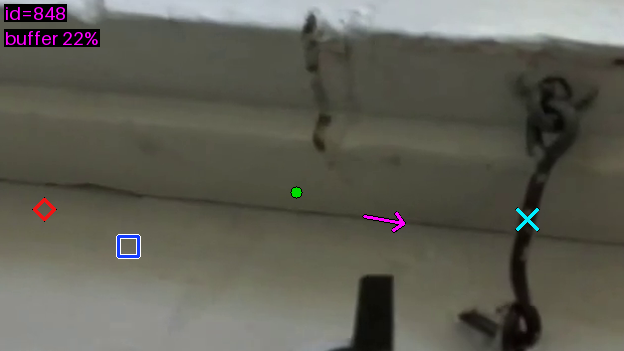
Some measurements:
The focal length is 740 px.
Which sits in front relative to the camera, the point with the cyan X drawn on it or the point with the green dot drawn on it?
point with the cyan X drawn on it
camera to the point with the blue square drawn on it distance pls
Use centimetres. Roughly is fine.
22
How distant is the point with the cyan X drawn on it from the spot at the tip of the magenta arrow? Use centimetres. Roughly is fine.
5
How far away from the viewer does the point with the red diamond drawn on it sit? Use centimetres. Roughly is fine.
23
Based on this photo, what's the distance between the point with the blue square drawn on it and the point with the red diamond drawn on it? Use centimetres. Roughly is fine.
3
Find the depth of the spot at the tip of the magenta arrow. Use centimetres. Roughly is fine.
21
